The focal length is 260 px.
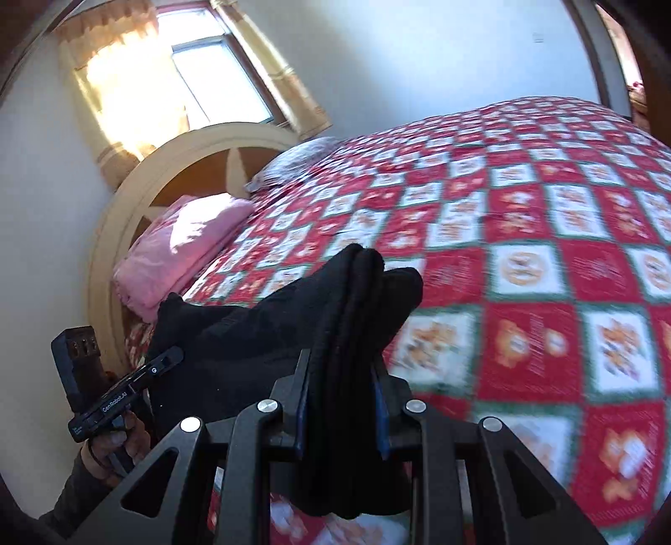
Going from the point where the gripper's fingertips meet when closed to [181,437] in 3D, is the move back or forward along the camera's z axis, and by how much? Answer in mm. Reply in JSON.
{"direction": "back", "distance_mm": 73}

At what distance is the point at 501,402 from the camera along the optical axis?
15.3 cm

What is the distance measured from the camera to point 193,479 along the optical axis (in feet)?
0.15

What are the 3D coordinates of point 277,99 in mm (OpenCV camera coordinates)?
(-444, -1384, 1481)

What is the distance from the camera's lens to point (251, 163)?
1366 mm

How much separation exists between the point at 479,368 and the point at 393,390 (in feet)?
0.47

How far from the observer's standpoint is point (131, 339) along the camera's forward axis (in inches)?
28.74

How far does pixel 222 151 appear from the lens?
120.0cm

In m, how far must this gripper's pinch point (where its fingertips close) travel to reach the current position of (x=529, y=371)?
0.16

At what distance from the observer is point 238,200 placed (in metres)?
0.91

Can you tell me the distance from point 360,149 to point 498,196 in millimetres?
852

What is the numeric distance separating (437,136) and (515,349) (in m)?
0.79

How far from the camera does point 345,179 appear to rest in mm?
730

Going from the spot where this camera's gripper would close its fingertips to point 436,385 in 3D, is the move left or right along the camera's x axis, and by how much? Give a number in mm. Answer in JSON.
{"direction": "right", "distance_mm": 81}

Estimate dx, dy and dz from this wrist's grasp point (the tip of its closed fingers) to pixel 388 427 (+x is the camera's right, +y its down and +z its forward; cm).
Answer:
(1.4, 0.5, -6.1)

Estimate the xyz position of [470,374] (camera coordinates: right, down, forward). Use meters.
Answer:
(0.109, 0.071, 0.185)

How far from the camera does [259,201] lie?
1123 mm

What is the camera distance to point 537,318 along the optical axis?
0.592 ft

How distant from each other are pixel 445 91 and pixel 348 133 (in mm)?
1030

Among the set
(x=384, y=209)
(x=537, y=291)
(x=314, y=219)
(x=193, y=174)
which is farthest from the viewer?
(x=193, y=174)

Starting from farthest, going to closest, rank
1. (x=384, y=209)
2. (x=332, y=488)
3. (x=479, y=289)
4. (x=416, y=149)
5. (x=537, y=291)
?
(x=416, y=149)
(x=384, y=209)
(x=479, y=289)
(x=537, y=291)
(x=332, y=488)

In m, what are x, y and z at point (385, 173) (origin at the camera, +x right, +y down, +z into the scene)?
(0.120, -0.292, 0.605)

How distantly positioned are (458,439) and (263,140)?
174.8cm

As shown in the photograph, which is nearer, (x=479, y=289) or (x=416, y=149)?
(x=479, y=289)

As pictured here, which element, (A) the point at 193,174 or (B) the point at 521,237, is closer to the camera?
(B) the point at 521,237

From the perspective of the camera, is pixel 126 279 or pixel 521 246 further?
pixel 126 279

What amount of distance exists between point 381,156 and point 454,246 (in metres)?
0.62
